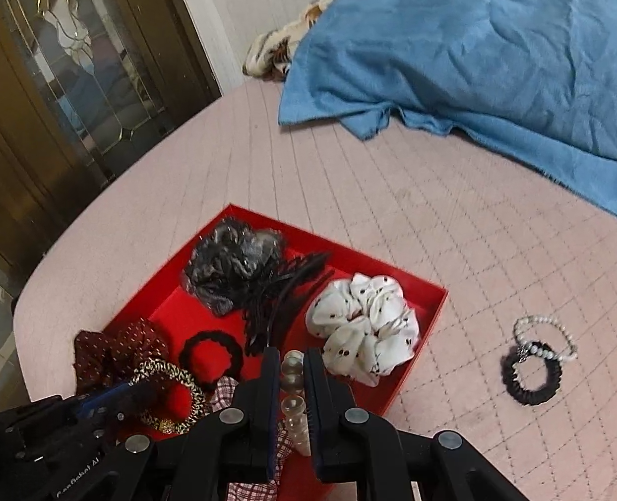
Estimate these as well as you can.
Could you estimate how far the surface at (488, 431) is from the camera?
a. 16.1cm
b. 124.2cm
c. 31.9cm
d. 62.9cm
a
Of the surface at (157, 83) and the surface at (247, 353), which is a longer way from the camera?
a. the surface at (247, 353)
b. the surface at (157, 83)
b
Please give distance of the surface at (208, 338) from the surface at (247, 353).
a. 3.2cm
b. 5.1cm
b
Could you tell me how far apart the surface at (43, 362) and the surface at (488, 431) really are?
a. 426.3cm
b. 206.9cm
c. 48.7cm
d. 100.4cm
c
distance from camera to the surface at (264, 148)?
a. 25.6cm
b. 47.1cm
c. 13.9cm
b
